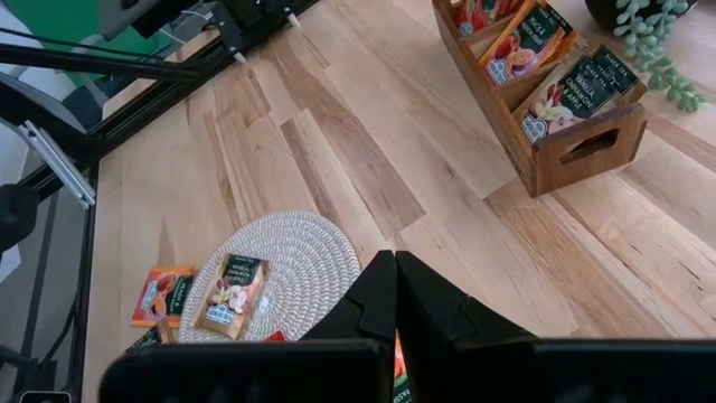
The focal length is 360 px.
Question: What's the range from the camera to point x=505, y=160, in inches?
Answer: 12.4 inches

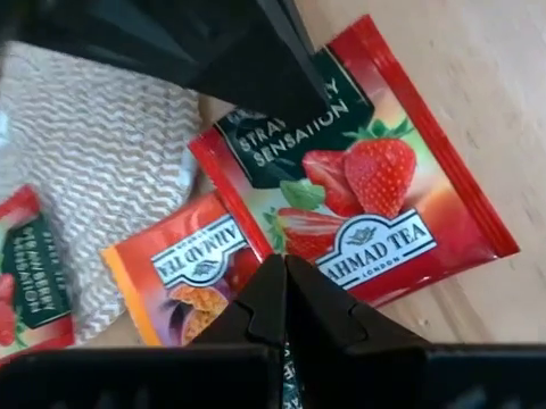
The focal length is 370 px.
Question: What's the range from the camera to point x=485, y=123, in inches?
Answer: 4.1 inches

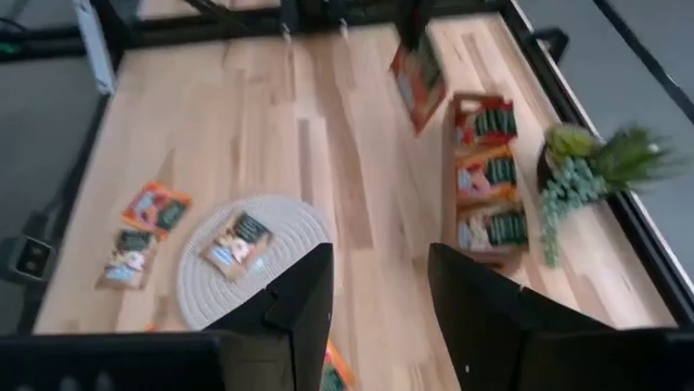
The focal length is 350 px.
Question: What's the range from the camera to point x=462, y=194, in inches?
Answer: 17.3 inches

